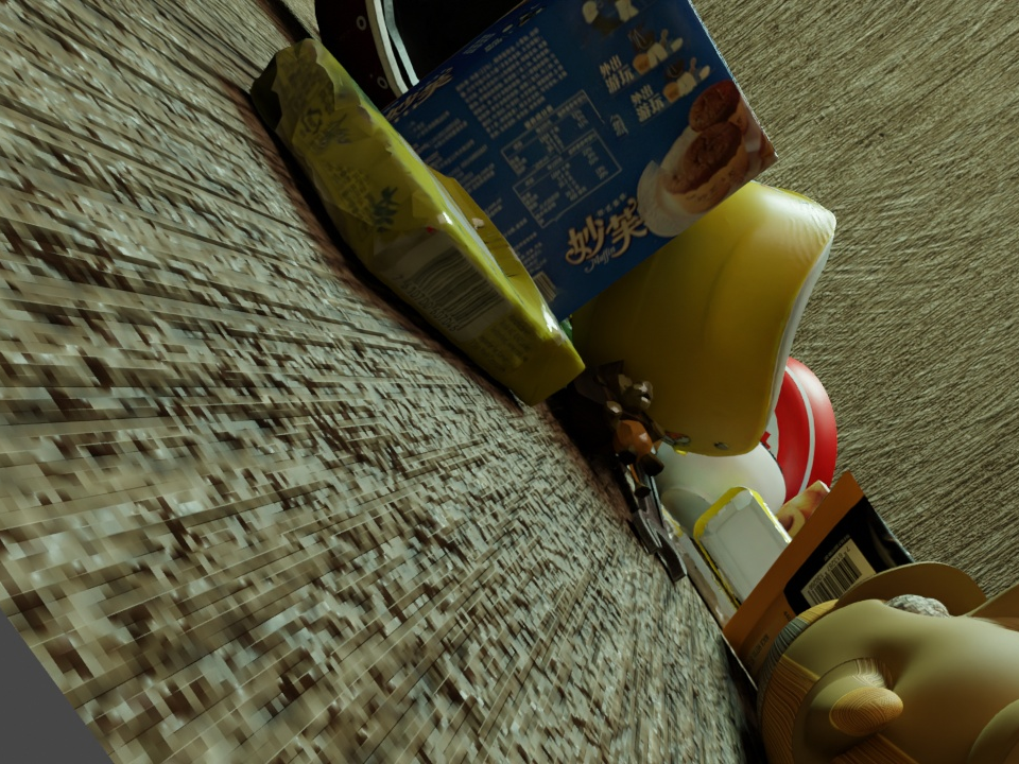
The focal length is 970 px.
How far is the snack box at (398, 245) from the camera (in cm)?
44.9
